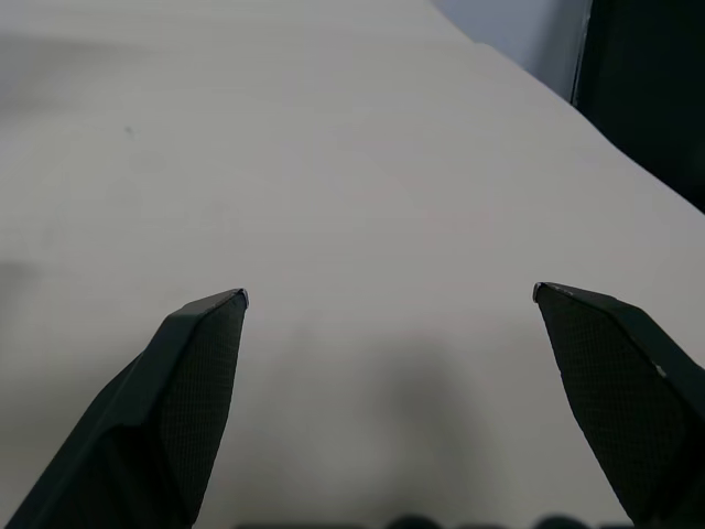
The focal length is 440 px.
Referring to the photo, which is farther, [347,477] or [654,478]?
[347,477]

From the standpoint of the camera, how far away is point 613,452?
0.244 ft

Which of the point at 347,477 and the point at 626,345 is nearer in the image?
the point at 626,345

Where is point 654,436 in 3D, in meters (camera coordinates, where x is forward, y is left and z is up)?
(0.065, -0.047, -0.026)

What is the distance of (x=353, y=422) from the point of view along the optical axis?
0.121 metres

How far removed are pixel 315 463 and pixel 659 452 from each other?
0.075 metres

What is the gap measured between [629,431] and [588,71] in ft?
3.166

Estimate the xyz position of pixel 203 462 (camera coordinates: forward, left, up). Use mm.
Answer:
(75, 25, -34)

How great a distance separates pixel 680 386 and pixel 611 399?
0.015m

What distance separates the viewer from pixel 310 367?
13.0 cm

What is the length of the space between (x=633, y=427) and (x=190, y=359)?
7.3cm

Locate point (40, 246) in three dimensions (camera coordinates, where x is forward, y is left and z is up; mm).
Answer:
(163, 116, 7)

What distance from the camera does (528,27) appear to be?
0.809m

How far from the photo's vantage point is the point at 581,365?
3.32 inches

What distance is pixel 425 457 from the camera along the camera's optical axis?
117 millimetres

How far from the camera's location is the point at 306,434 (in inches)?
4.56

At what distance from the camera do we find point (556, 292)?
93mm

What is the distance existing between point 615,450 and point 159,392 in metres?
0.075

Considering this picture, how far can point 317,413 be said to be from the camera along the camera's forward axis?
0.121 metres

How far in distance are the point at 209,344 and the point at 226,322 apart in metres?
0.011
